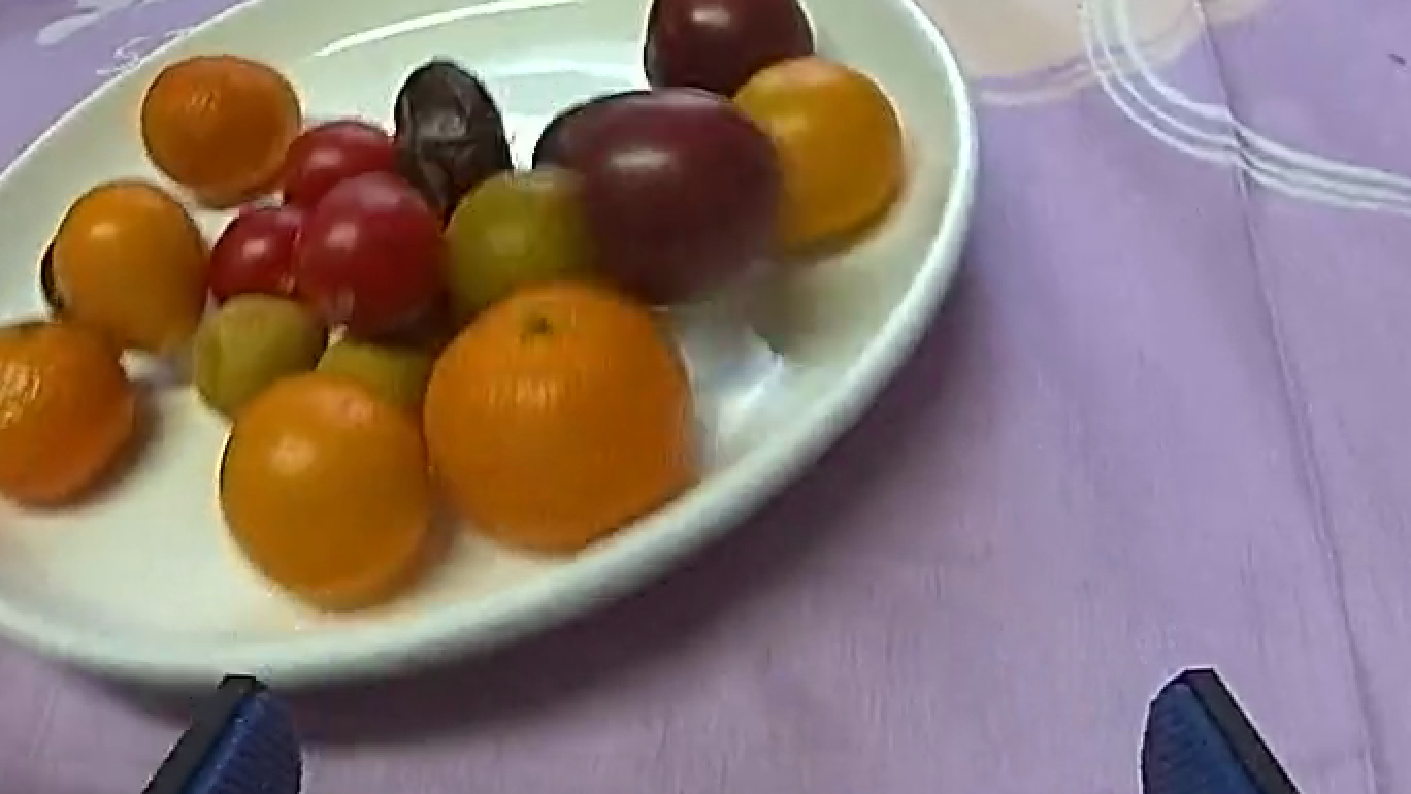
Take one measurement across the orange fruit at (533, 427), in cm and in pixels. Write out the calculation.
Physical span: about 4.6 cm
Opposite edges: (437, 478), (678, 351)
Span in pixels = sqrt((678 - 437)^2 + (478 - 351)^2) = 272 px
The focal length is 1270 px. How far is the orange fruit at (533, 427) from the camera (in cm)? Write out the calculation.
Depth = focal length * physical span / span in pixels = 1270 * 4.6 / 272 = 21.5 cm
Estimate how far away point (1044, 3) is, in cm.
32.2
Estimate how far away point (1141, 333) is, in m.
0.240
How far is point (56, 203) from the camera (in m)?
0.314
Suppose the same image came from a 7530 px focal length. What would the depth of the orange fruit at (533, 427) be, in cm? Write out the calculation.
Depth = focal length * physical span / span in pixels = 7530 * 4.6 / 272 = 127.3 cm
